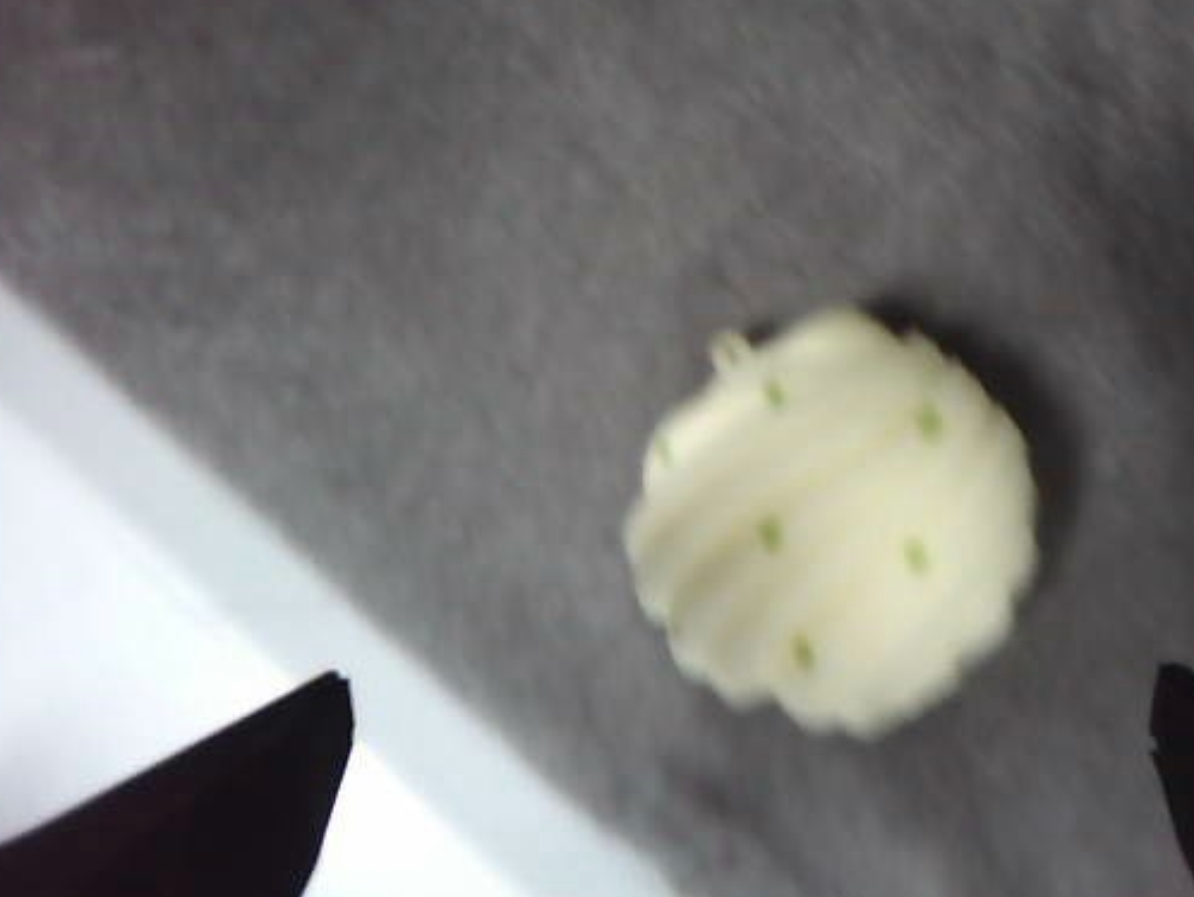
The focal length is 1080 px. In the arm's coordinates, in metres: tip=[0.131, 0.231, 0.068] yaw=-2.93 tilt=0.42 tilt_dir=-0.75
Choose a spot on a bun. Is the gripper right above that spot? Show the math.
Bun: pixel (833, 516)
Spot straight below the gripper: (798, 661)
Offset right in the image ~ 0.004 m
Offset up in the image ~ 0.021 m
Image right, in the arm's axes = (cos(yaw), sin(yaw)) = (cos(-2.93), sin(-2.93)) = (-0.978, -0.210)
Image up, in the arm's axes = (-sin(yaw), cos(yaw)) = (0.210, -0.978)
Move = offset right * image right + offset up * image up = 0.004 * (-0.978, -0.210) + 0.021 * (0.210, -0.978) = (0.000, -0.021) m
New position = tip + move = (0.131, 0.231) + (0.000, -0.021) = (0.131, 0.210) m
Length of the move = sqrt(0.000**2 + (-0.021)**2) = 0.021 m
Lined up (within 0.02 m)? 0.021 >= 0.02, so no
